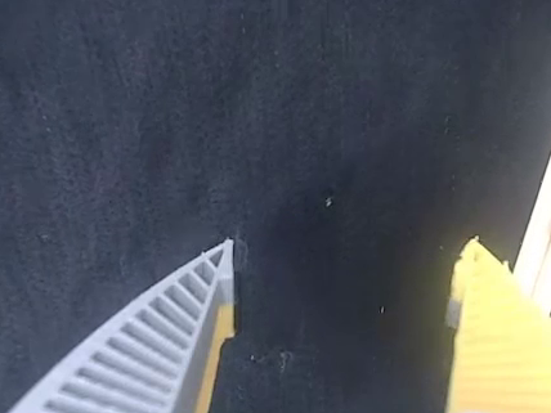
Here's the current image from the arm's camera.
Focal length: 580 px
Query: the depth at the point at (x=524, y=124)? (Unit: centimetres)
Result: It's 14.2 cm away.
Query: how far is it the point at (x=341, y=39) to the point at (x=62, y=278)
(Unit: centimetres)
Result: ~9.0 cm
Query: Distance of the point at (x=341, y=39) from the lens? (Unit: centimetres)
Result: About 13.8 cm.
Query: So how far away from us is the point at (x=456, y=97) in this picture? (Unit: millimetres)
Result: 140 mm from the camera.
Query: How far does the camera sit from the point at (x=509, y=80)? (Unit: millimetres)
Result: Maybe 140 mm.
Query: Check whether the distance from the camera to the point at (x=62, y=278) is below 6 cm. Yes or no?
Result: No
